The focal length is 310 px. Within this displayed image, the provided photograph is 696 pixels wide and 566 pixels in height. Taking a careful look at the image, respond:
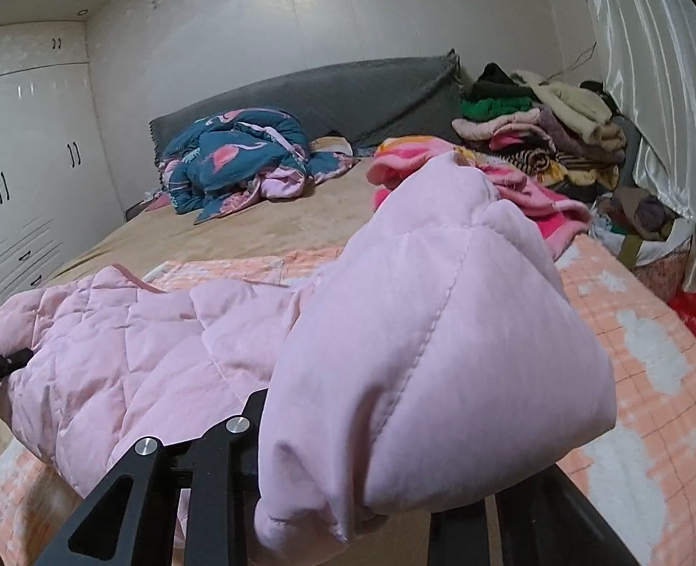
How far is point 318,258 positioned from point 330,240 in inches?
3.70

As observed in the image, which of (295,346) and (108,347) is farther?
(108,347)

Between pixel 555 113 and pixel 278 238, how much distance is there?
4.652 feet

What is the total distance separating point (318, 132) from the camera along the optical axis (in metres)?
1.73

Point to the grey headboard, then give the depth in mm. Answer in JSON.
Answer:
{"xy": [340, 98], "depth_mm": 1644}

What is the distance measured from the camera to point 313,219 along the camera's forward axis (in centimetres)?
78.8

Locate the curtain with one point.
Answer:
[664, 113]

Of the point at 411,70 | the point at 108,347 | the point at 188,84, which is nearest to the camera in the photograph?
the point at 108,347

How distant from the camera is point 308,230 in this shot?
719 mm

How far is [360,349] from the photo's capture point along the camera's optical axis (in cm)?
5.7

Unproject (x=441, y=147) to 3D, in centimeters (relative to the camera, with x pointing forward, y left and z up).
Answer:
(69.4, -23.8, 34.2)

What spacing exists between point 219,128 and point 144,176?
4.798ft

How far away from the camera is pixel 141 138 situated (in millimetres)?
1941

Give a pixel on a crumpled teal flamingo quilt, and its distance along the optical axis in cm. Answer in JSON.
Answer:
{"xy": [235, 158], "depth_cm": 103.0}

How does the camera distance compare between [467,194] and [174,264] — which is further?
[174,264]

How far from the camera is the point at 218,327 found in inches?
7.23

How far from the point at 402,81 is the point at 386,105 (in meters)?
0.20

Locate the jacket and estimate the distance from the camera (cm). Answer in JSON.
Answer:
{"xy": [140, 343], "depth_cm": 18.5}

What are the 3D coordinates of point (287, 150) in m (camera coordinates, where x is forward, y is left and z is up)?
(1.019, 0.214, 0.478)

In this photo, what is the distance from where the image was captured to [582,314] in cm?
32.0

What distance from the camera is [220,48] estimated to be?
63.01 inches
